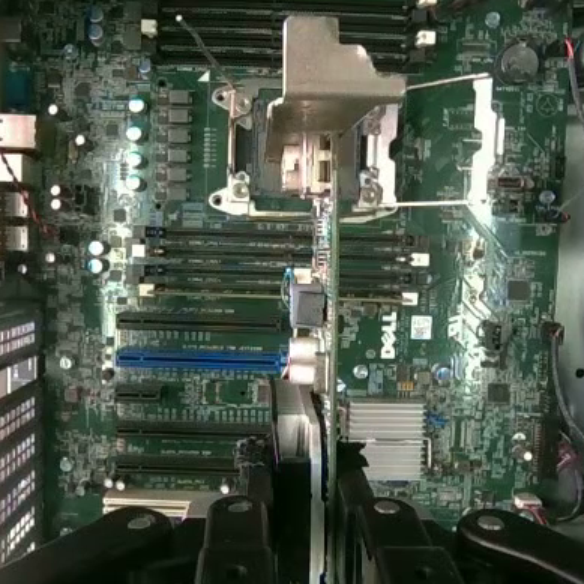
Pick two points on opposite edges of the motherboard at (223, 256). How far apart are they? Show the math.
Actual size ~ 28.8 cm
Opposite edges: (35, 256), (556, 256)
Apparent size = 556 - 35 = 521 px
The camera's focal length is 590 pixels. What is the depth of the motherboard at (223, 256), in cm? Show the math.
Depth = focal length * actual size / apparent size = 590 * 28.8 / 521 = 32.6 cm
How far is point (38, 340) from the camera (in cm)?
32.4
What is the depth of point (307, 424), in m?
0.14
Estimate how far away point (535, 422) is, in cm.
33.1
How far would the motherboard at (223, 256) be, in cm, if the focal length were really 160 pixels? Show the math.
Depth = focal length * actual size / apparent size = 160 * 28.8 / 521 = 8.8 cm
